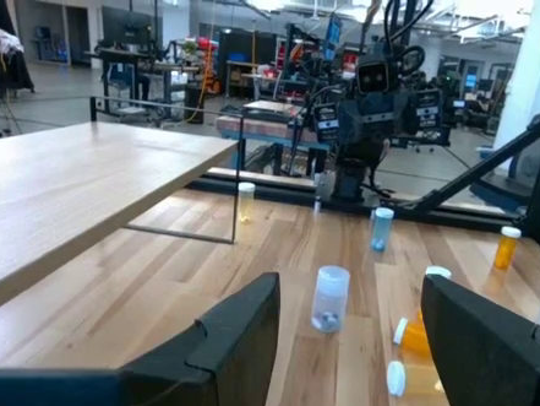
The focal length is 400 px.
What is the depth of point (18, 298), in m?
0.388
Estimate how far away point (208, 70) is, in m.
4.090
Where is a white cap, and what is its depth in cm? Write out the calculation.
Position in the image: (397, 373)
Opposite edges: (396, 361), (396, 395)
Size in pixels = 395 - 361 = 34 px
Physical size ≈ 2.7 cm
Distance = focal length · physical size / size in pixels = 400 · 2.7 / 34 = 31.8 cm
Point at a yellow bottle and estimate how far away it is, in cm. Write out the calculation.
Position in the image: (511, 233)
Opposite edges: (503, 268), (512, 227)
Size in pixels = √((512 - 503)² + (268 - 227)²) = 42 px
Physical size ≈ 6.3 cm
Distance = focal length · physical size / size in pixels = 400 · 6.3 / 42 = 60.0 cm
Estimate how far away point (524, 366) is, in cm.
6.2
